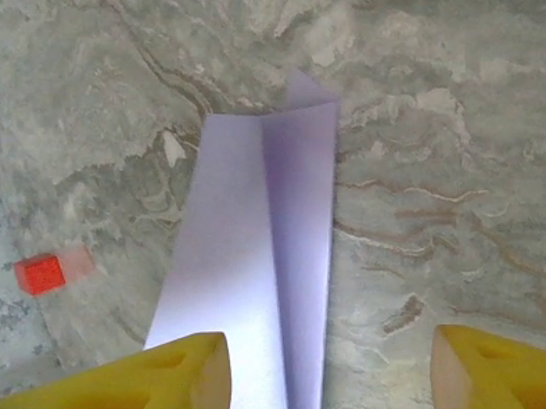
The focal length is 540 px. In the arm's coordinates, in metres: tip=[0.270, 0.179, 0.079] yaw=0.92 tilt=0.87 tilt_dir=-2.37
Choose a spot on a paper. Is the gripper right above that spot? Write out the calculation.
Paper: pixel (241, 205)
Going straight down, the gripper lands at: (529, 234)
Error right in the image ≈ -0.123 m
Error up in the image ≈ -0.030 m, ignoring height (the point only appears above the landing spot because of the viewpoint)
Image right, in the arm's axes = (cos(yaw), sin(yaw)) = (cos(0.92), sin(0.92)) = (0.606, 0.796)
Image up, in the arm's axes = (-sin(yaw), cos(yaw)) = (-0.796, 0.606)
Move = error right * image right + error up * image up = -0.123 * (0.606, 0.796) + (-0.030) * (-0.796, 0.606) = (-0.051, -0.116) m
New position = tip + move = (0.270, 0.179) + (-0.051, -0.116) = (0.219, 0.063) m
Distance to move = sqrt((-0.051)^2 + (-0.116)^2) = 0.127 m
Lined up (within 0.02 m)? 0.127 >= 0.02, so no
